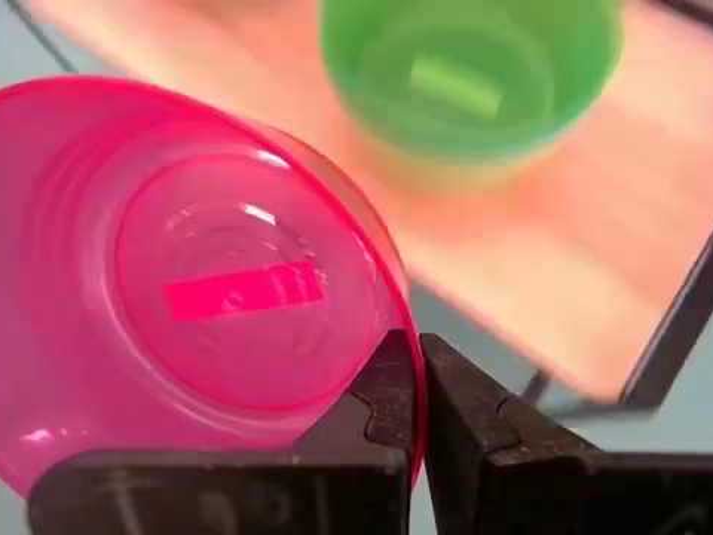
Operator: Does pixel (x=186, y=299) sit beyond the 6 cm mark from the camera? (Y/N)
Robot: Y
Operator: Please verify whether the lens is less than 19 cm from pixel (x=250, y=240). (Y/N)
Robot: Y
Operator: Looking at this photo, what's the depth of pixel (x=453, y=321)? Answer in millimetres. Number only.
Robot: 354
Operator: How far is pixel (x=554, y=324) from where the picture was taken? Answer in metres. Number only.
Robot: 0.201
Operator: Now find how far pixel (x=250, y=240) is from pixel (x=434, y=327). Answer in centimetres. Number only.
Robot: 24.3
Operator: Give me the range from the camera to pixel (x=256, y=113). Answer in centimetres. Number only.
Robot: 24.9
